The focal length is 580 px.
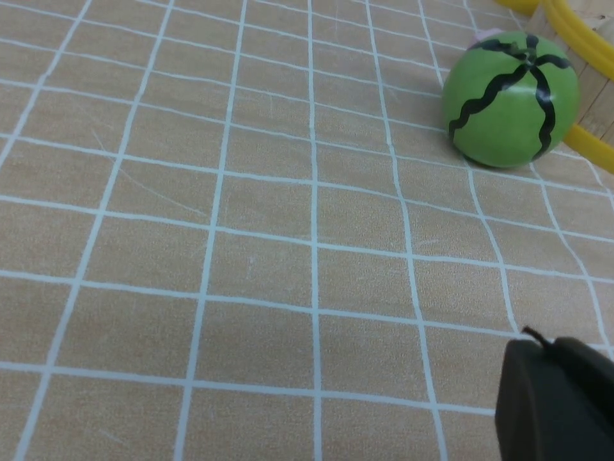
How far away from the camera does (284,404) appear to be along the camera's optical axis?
0.705ft

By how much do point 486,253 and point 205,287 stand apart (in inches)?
5.75

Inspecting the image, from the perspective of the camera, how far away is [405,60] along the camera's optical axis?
42.0 cm

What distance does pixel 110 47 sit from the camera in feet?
1.130

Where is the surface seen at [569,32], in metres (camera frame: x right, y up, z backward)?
(0.171, 0.129, -0.376)

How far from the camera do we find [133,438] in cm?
19.5

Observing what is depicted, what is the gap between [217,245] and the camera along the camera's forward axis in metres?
0.259

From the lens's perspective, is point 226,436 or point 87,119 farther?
point 87,119

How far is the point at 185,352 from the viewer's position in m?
0.220

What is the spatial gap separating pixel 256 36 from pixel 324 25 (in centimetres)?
6.2

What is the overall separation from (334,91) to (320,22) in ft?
0.295

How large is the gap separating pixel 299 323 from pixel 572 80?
202 millimetres

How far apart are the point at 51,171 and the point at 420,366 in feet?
0.609

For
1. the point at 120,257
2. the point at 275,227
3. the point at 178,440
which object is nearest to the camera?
the point at 178,440

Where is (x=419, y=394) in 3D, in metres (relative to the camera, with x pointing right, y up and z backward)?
(0.045, -0.066, -0.231)

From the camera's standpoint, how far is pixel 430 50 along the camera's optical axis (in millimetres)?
441

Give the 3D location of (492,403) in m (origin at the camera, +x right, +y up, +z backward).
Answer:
(0.076, -0.071, -0.236)

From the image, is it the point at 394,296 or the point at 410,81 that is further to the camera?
the point at 410,81

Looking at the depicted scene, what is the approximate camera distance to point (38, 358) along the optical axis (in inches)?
8.12

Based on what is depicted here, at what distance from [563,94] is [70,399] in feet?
0.900

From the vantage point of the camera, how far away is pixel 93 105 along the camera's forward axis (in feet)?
1.001

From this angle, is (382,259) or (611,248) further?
(611,248)

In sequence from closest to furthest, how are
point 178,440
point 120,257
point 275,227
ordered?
point 178,440
point 120,257
point 275,227
